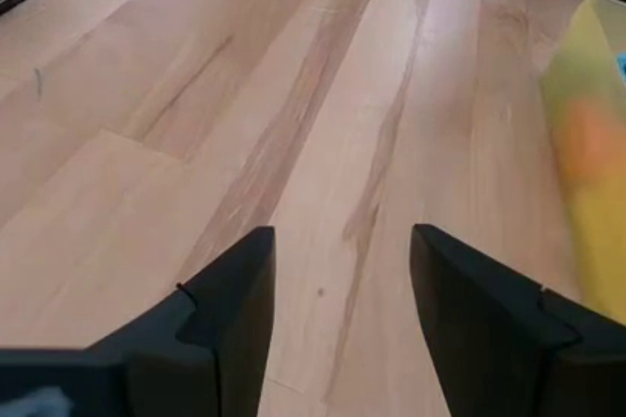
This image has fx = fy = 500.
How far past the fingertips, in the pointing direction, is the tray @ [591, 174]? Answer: Close to 16 centimeters.
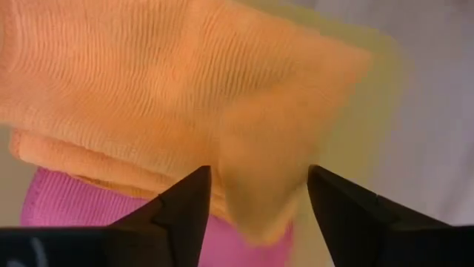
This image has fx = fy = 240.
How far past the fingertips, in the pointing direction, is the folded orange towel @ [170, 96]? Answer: Close to 3 centimeters.
